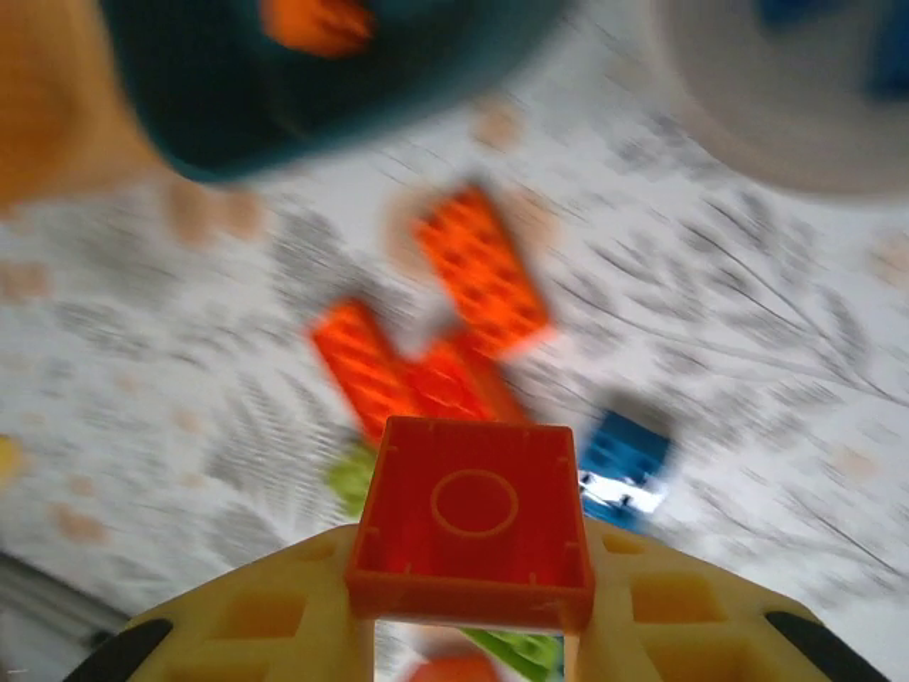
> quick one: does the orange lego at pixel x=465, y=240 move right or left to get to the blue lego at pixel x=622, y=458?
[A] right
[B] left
A
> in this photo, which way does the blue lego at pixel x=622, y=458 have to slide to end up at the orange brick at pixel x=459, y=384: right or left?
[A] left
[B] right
A
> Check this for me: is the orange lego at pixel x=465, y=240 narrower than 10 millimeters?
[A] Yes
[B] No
B
